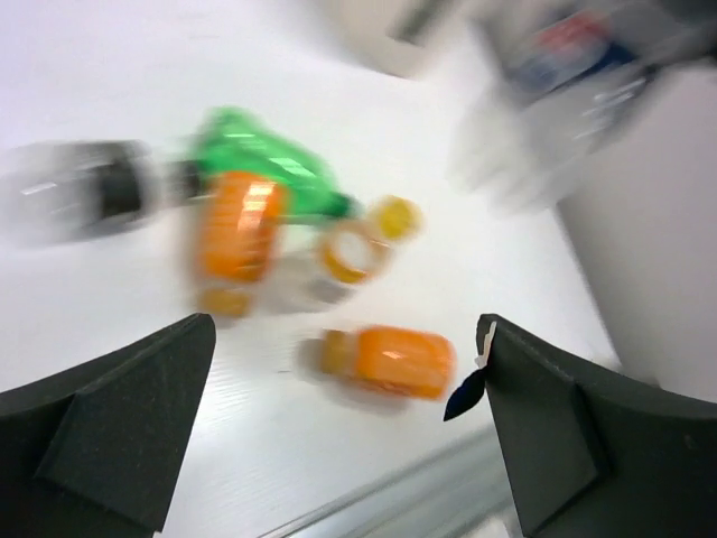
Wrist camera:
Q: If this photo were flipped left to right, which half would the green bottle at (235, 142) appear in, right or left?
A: right
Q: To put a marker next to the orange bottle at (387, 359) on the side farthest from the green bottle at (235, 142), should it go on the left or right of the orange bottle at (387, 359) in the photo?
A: right
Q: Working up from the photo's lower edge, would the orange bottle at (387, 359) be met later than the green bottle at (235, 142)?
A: no
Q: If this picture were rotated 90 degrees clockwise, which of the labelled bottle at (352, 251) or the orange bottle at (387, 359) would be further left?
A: the orange bottle
